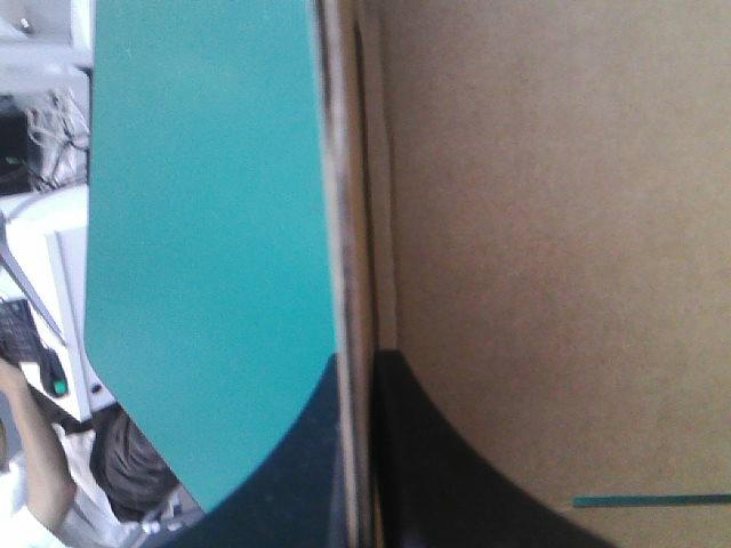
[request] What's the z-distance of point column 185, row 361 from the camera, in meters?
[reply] 0.421 meters
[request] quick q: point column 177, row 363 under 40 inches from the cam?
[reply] yes
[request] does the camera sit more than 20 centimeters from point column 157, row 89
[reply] yes
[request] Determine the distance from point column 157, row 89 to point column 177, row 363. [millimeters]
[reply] 200 millimeters
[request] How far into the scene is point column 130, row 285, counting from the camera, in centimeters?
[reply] 44.8 centimeters
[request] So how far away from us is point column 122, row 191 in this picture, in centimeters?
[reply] 42.3 centimeters
